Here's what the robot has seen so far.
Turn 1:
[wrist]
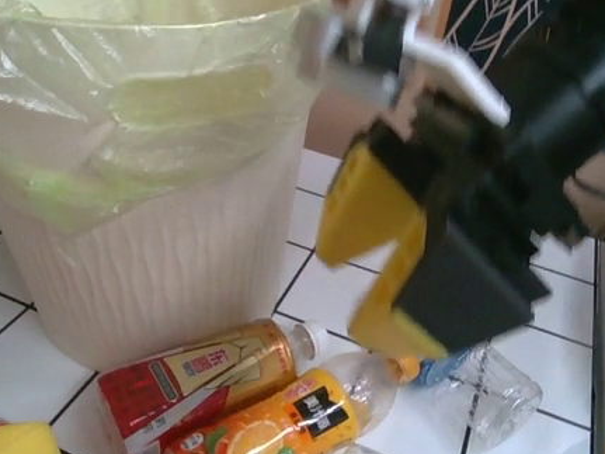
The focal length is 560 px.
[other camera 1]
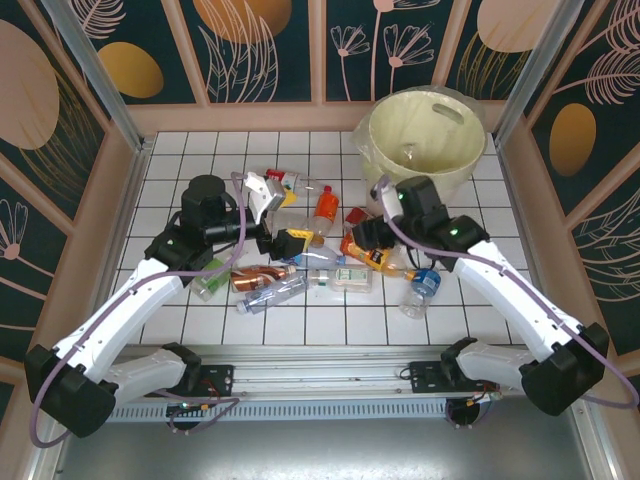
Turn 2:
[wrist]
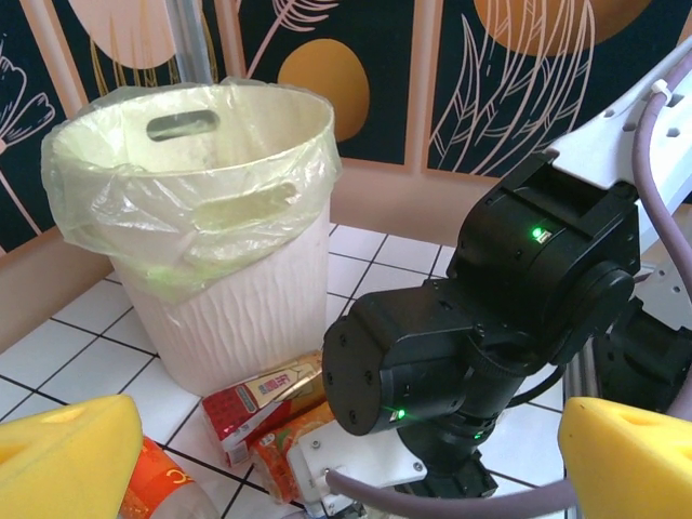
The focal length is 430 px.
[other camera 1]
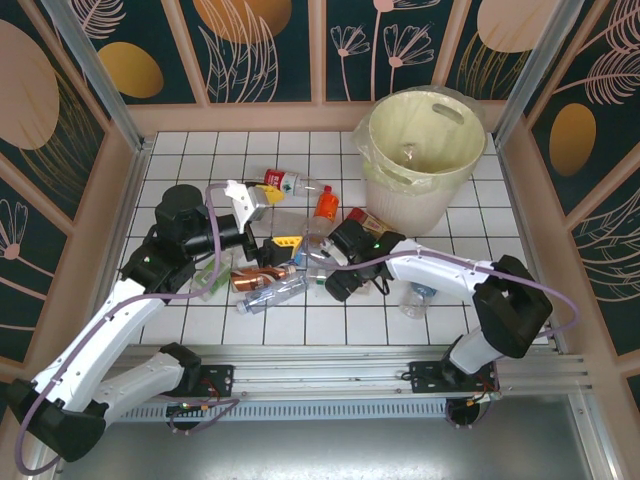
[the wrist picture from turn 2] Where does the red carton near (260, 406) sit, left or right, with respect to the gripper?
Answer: Left
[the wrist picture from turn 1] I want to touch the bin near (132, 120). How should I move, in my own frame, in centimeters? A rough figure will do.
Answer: 10 cm to the left, 0 cm up, 22 cm forward
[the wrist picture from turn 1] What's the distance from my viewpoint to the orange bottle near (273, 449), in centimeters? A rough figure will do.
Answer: Roughly 37 cm
